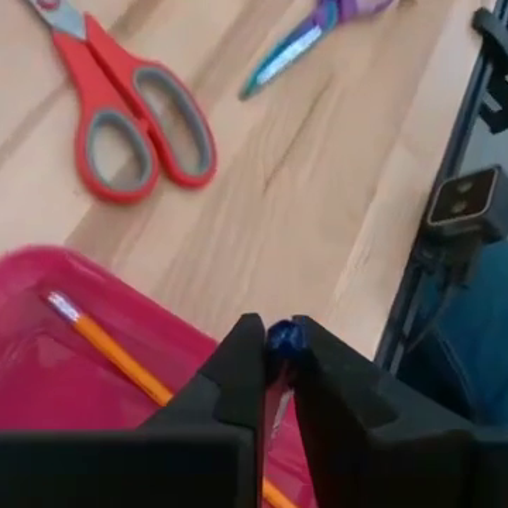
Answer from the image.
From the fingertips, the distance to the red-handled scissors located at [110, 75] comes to 17.8 centimetres.
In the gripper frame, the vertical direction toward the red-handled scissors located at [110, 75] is up.
